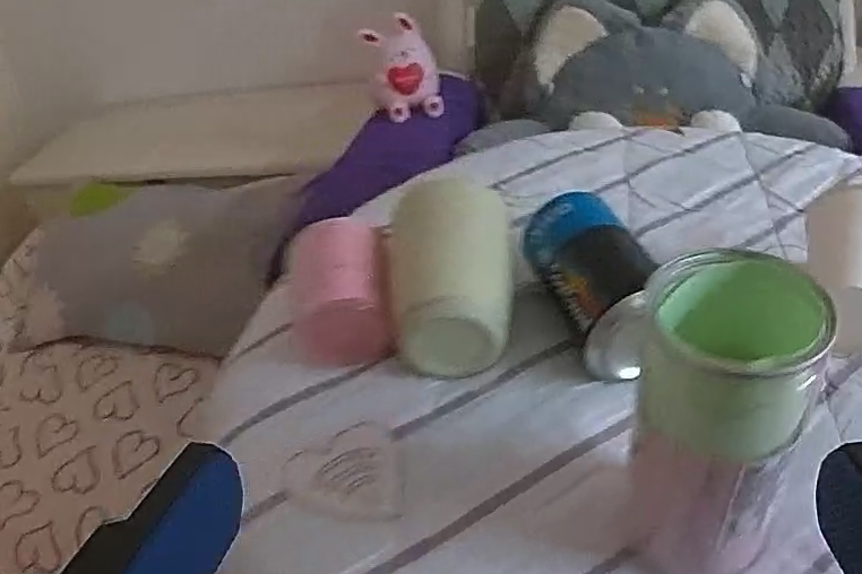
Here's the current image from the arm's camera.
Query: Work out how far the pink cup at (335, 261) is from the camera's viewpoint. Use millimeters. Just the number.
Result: 394
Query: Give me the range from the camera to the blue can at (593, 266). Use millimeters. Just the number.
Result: 376
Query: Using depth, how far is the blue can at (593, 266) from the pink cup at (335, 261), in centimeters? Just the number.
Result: 14.8
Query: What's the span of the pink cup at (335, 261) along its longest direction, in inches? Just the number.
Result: 3.5
